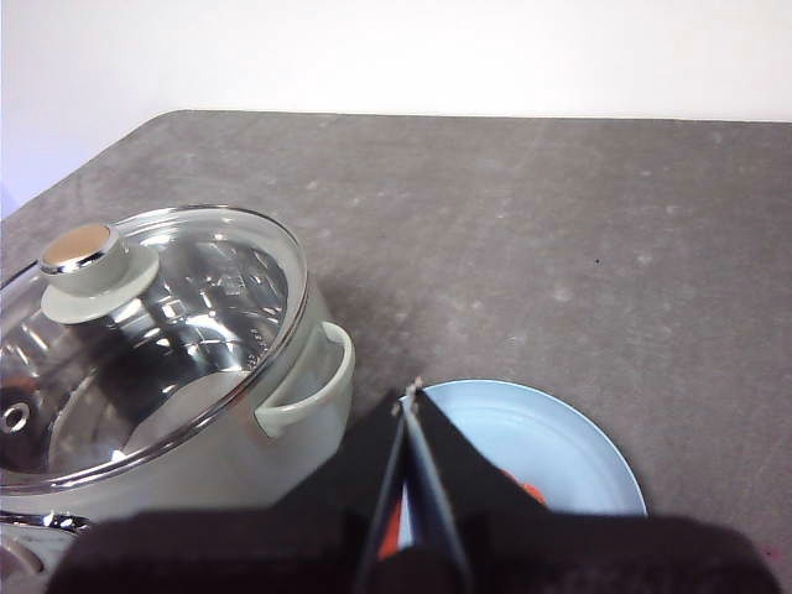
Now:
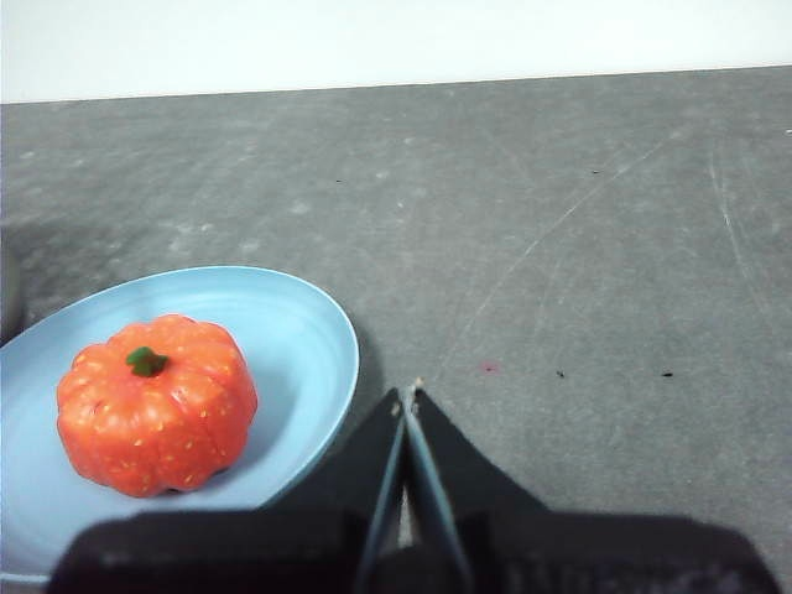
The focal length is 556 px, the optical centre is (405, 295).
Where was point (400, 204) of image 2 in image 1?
[666, 306]
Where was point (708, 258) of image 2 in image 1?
out of view
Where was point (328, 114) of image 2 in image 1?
[580, 158]
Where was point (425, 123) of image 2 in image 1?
[689, 184]
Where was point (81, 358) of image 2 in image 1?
hidden
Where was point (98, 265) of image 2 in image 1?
[392, 336]
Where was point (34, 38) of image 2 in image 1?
[308, 58]
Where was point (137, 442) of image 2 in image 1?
out of view
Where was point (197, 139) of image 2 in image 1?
[454, 182]
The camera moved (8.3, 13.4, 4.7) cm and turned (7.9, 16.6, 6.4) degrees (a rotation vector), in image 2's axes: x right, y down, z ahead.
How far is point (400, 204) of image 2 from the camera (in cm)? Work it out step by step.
Same point in image 1: (666, 306)
Lens distortion: small
With the camera's turn undone = (666, 306) rotated by (-7.9, -16.6, -6.4) degrees = (494, 361)
Disparity in y = 361 - 204 = 157 px
Pixels from centre = 361 - 295 = 66 px
Depth = (focal length × move down - pixels from centre × move ahead) / disparity = (556 × 13.4 - 66 × 4.7) / 157 = (7450.4 - 310.2) / 157 = 7140.2 / 157 = 45.5 cm
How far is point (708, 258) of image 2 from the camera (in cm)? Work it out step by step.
Same point in image 1: out of view, so can't triangulate
Estimated depth ≈ 36.0 cm
